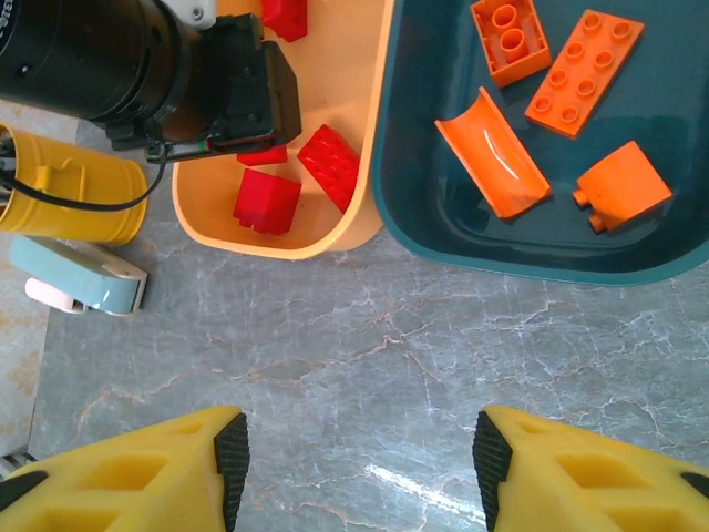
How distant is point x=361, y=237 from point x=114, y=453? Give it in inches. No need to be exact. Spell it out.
nine inches
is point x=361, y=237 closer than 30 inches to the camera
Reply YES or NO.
YES
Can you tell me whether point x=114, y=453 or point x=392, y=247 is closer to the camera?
point x=114, y=453
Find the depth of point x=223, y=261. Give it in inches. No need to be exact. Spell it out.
fifteen inches
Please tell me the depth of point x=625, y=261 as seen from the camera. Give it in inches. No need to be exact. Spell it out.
nine inches
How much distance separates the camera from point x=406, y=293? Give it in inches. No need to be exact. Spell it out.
eleven inches
